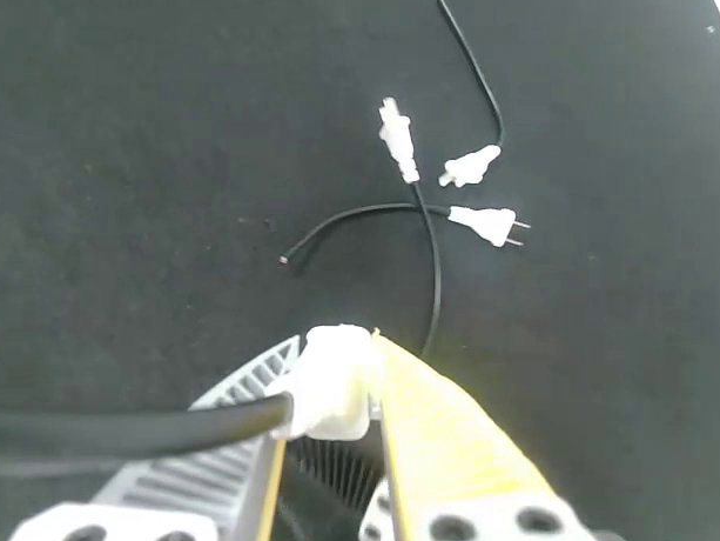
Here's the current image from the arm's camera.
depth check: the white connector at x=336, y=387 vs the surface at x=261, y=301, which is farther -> surface at x=261, y=301
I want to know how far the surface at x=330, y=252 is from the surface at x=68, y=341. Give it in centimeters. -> 14
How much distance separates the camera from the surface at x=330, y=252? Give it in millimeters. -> 317
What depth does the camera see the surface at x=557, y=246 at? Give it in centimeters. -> 38
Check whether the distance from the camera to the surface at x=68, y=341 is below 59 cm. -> yes
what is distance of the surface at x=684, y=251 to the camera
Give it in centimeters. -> 43
